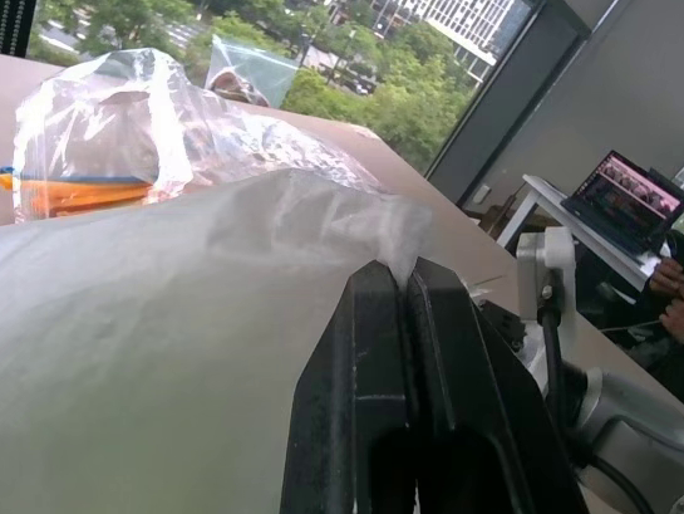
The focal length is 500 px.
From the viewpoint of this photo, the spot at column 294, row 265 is 11 centimeters away.
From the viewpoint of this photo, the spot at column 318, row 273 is 11 centimeters away.
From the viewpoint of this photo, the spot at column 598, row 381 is 26 centimeters away.
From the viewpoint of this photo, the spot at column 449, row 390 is 6 centimeters away.
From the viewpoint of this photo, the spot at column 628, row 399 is 26 centimeters away.
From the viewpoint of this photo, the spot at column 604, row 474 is 25 centimeters away.
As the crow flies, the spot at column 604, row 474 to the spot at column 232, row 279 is 24 centimeters.
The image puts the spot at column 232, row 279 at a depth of 11 centimeters.
